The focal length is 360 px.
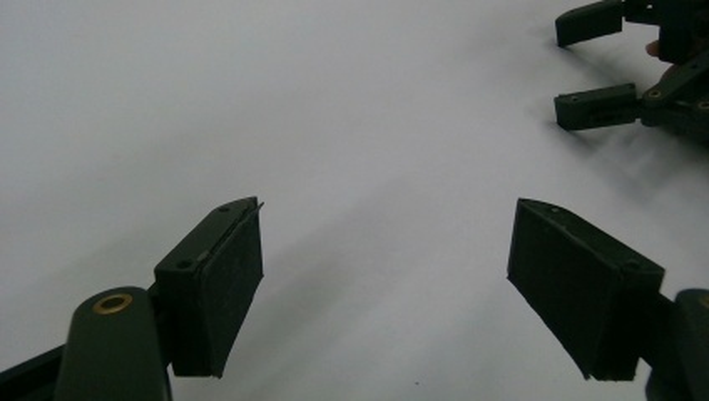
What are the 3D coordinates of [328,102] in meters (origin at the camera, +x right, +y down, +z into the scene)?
(-0.014, -0.053, 0.196)

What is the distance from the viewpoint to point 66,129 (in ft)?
0.505

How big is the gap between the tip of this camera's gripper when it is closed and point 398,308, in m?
0.053

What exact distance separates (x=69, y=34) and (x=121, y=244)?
119 millimetres

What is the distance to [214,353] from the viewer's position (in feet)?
0.239

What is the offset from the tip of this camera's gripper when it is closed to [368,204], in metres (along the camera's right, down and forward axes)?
(-0.003, -0.006, 0.058)

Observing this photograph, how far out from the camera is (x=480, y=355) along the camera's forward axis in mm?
149

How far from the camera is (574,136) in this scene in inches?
9.08

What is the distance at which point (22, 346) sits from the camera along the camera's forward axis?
0.116 metres

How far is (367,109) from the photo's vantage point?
0.656 ft

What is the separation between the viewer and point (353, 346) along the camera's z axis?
0.459ft

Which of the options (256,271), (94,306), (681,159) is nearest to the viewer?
(94,306)

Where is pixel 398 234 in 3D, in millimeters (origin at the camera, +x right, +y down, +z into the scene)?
(20, 16, 167)

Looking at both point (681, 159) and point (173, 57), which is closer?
point (173, 57)

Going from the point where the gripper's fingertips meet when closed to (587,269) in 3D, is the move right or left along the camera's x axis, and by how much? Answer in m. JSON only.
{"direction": "right", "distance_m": 0.038}

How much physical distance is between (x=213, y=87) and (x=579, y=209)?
0.207m

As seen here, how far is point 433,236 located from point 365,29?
0.144 metres

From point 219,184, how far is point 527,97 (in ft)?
0.658

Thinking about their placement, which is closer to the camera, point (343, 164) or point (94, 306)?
point (94, 306)

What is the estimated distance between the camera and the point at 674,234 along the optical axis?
210 mm

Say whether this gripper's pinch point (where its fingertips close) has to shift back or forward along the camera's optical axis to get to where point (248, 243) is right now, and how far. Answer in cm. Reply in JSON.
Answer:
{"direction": "back", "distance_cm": 2.4}

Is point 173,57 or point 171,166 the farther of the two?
point 173,57

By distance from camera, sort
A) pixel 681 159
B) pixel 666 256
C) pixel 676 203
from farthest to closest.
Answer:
pixel 681 159 → pixel 676 203 → pixel 666 256

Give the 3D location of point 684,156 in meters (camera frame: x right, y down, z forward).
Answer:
(0.227, -0.031, 0.248)

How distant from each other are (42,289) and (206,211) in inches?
2.35

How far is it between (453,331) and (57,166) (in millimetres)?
176

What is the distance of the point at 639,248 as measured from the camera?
19.8 centimetres
